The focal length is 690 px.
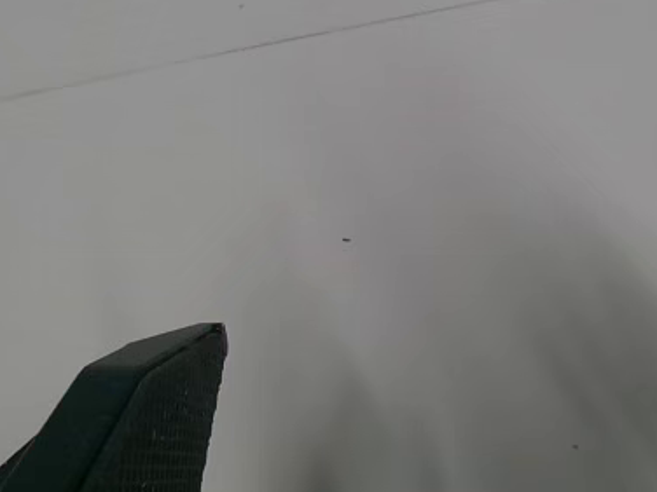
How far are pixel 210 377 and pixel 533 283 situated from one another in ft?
0.318

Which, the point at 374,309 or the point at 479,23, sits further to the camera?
the point at 479,23

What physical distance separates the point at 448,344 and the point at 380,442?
2.9 centimetres

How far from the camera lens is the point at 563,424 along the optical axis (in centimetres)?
14.3

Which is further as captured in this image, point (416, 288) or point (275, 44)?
point (275, 44)

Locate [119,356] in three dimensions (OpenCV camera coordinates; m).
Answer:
(-0.025, 0.014, 0.087)

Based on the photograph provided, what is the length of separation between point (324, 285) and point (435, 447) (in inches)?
2.14

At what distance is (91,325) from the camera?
0.625 feet

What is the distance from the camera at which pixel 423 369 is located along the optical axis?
0.160 meters

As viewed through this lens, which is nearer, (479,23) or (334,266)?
(334,266)

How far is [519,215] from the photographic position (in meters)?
0.183

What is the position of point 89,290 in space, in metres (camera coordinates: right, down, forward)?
(-0.066, 0.013, 0.199)

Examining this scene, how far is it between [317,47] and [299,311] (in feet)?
0.385

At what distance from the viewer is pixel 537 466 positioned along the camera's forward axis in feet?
0.454

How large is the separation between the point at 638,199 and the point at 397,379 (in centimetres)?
8.2

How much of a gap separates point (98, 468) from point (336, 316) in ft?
0.371

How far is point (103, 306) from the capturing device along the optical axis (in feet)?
0.637

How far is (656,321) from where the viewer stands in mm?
153

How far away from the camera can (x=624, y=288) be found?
16.1 cm

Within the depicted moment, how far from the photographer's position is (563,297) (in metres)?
0.163

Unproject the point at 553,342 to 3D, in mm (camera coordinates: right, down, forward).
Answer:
(52, 23, 156)
